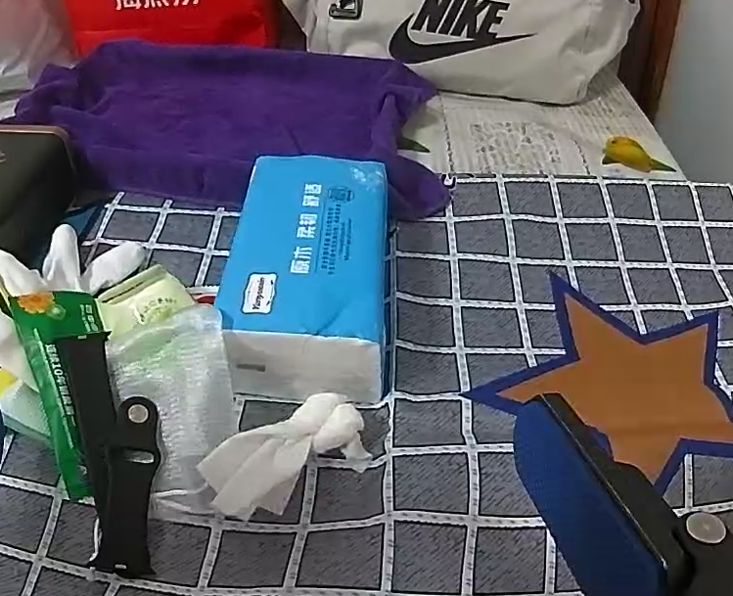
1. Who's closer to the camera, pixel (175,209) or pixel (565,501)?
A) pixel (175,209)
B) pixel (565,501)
B
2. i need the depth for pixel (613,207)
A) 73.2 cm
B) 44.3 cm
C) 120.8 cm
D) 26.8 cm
B
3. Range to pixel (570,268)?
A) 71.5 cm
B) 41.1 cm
B
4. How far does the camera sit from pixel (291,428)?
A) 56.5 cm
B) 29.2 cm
B
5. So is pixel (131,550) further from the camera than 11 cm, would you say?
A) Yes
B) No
A
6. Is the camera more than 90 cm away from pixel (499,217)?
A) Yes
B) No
B
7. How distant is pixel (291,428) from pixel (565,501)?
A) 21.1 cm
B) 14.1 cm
A
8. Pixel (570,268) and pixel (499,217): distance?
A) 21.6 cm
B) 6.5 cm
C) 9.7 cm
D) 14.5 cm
B
